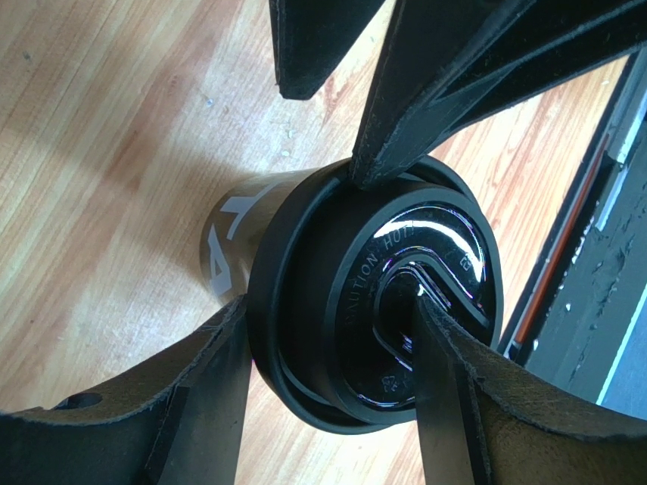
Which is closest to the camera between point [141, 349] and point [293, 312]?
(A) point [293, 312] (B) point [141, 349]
(A) point [293, 312]

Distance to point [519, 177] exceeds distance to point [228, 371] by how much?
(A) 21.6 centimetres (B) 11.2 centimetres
(A) 21.6 centimetres

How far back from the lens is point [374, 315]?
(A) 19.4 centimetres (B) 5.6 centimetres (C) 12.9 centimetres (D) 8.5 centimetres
(C) 12.9 centimetres

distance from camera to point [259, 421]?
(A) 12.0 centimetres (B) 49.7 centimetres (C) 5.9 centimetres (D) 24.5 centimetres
(D) 24.5 centimetres

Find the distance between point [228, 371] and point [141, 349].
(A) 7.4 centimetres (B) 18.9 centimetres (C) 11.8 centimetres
(C) 11.8 centimetres

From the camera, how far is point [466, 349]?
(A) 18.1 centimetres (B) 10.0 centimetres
(B) 10.0 centimetres

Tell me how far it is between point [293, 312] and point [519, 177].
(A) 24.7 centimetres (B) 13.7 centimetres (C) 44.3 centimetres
(A) 24.7 centimetres

